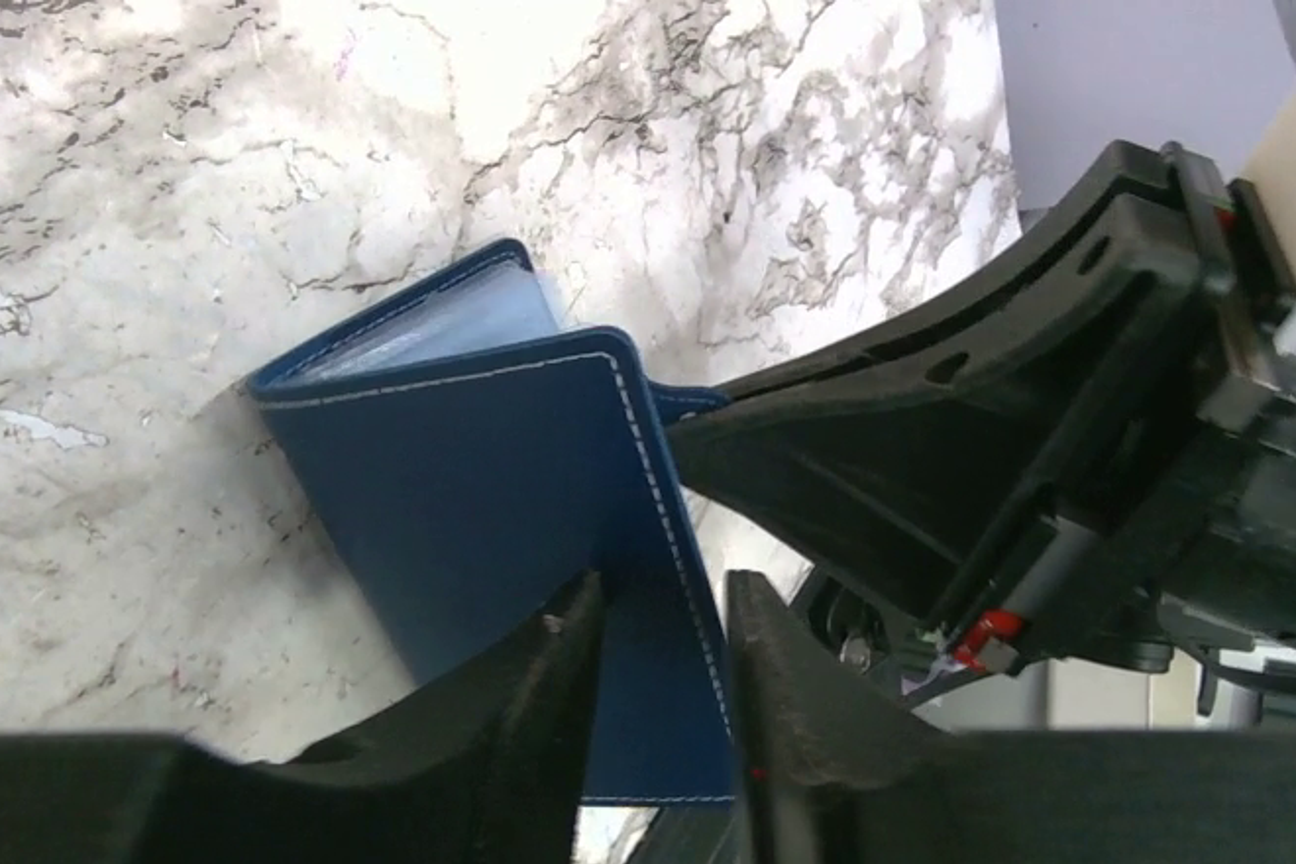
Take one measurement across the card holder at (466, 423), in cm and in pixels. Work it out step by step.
Real size ≈ 12.7 cm
Edges: (423, 281), (713, 801)
Size in the image = √((713 - 423)² + (801 - 281)²) = 595 px
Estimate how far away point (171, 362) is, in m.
0.149
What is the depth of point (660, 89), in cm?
25.3
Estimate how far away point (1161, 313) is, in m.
0.136
